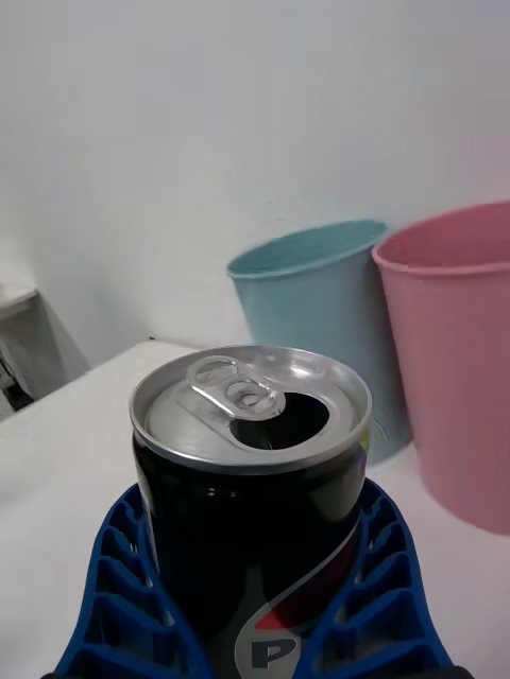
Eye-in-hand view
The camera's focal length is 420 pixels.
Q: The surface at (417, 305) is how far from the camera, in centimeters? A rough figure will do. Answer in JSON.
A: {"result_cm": 27}
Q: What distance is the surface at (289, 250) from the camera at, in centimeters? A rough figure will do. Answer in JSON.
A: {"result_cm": 48}
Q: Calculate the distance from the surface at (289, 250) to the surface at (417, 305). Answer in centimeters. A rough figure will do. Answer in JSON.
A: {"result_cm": 23}
